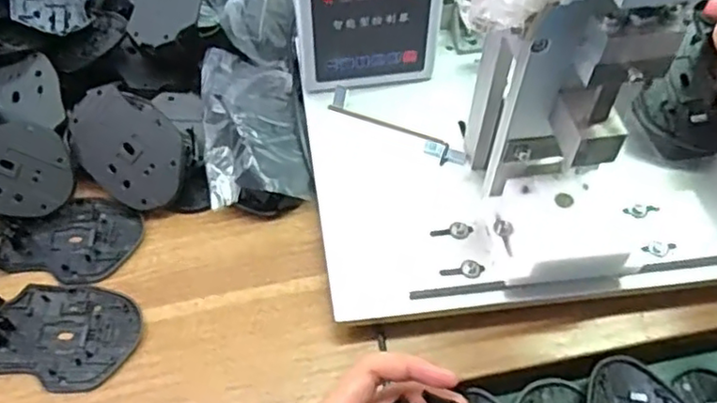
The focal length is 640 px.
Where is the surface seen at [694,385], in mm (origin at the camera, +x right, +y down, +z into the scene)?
(212, 117, 448)

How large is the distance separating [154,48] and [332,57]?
0.491 feet

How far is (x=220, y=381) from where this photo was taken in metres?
0.42

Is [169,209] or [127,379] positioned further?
[169,209]

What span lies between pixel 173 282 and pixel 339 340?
12.8cm

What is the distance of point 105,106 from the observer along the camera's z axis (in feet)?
1.59

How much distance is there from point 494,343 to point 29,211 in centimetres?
35.6

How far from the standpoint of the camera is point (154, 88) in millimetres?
548

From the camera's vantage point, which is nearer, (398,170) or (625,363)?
(625,363)

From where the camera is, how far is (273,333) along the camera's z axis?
435 mm

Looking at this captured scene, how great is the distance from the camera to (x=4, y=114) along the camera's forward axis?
1.596 ft

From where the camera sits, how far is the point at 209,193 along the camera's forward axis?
48.3 centimetres

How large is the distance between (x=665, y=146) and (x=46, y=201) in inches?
18.25

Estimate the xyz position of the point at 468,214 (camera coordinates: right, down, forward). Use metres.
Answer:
(0.073, 0.008, 0.455)

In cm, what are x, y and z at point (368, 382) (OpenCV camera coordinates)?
(0.4, 9.7, 35.2)

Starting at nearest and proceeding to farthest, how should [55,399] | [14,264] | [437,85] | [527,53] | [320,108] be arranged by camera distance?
[527,53], [55,399], [14,264], [320,108], [437,85]

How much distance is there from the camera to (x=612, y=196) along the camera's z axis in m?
0.46

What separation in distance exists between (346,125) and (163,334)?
0.697ft

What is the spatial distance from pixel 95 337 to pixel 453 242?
0.827 ft

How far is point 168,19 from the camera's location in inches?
20.58

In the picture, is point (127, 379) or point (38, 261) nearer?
point (127, 379)

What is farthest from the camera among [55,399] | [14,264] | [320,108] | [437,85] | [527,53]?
[437,85]

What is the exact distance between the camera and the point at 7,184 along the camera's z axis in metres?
0.47
